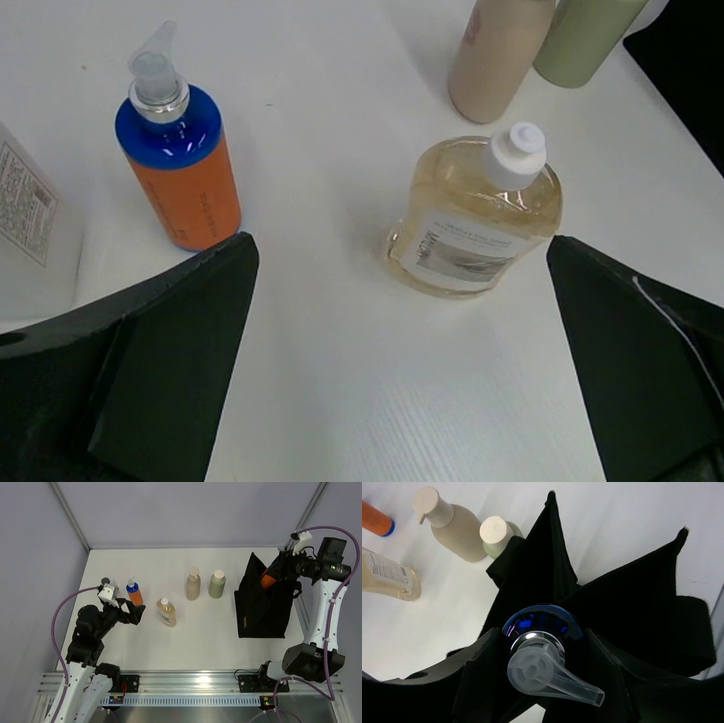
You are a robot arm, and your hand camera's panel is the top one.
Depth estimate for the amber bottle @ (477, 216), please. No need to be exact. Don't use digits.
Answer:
twenty-nine centimetres
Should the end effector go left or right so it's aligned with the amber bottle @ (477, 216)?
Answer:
right
